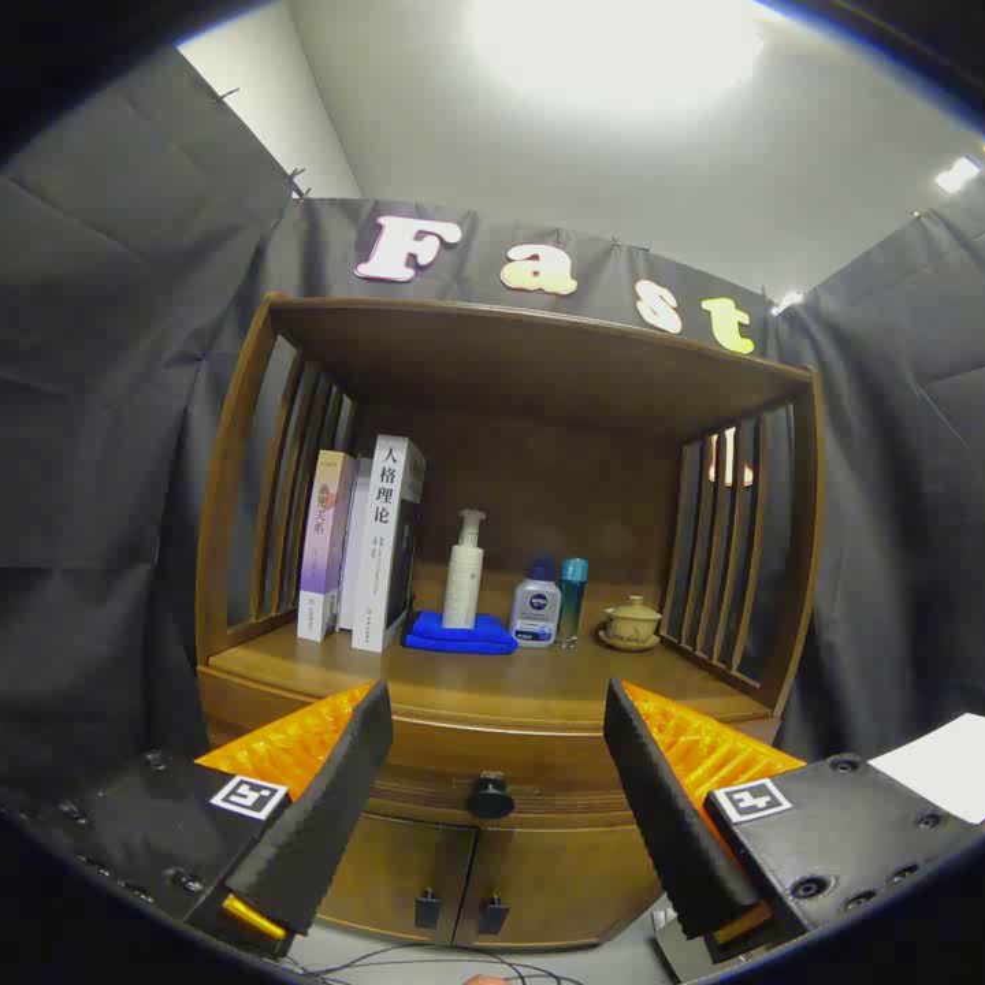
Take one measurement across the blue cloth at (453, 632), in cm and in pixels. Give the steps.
Real span: about 12.0 cm
Edges: (410, 630), (511, 635)
Span in the image = sqrt((511 - 410)^2 + (635 - 630)^2) = 101 px
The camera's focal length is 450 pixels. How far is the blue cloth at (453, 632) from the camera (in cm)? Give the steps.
Depth = focal length * real span / span in the image = 450 * 12.0 / 101 = 53.5 cm
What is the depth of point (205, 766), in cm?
6.4
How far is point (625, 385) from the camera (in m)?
0.49
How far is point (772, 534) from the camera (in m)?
1.05
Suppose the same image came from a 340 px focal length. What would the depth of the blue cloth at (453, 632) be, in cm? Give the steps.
Depth = focal length * real span / span in the image = 340 * 12.0 / 101 = 40.4 cm
